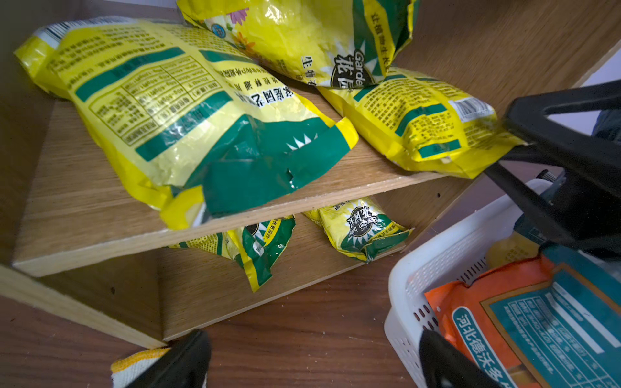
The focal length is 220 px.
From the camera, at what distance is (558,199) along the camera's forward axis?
0.149 meters

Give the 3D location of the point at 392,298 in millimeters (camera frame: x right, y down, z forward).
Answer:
(64, 67, 171)

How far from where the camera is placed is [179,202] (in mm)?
63

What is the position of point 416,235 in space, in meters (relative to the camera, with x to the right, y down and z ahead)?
(0.140, 0.035, 0.290)

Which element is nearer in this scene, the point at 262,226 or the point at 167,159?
the point at 167,159

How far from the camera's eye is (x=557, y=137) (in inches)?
4.40

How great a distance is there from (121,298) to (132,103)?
0.122 metres

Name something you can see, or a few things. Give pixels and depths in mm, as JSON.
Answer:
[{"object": "fertilizer bag", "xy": [419, 128], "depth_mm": 129}]

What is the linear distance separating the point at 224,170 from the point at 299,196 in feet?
0.180

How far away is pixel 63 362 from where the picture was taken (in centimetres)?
18.7

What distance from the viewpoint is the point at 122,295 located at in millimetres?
145

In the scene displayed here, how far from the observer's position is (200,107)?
9.8cm

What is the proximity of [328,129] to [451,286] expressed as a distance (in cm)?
24.0

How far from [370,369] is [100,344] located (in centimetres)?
26.1

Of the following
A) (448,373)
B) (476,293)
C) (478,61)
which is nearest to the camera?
(448,373)

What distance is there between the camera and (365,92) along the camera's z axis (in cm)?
15.2

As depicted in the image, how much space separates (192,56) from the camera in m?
0.106

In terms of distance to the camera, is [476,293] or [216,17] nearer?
[216,17]
